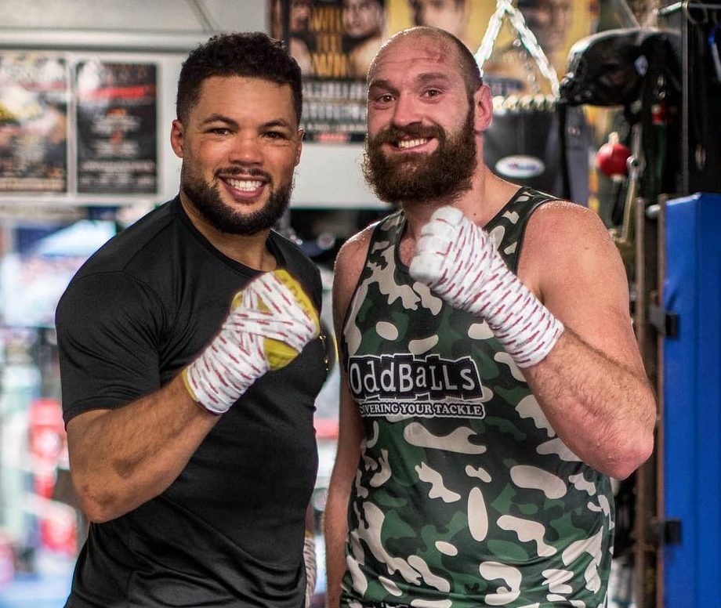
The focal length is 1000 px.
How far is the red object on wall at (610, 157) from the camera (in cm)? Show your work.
Edges: (613, 132), (612, 178)
Actual span: about 16.2 cm
Span in pixels = sqrt((613 - 612)^2 + (178 - 132)^2) = 46 px
Depth = focal length * actual span / span in pixels = 1000 * 16.2 / 46 = 352.2 cm
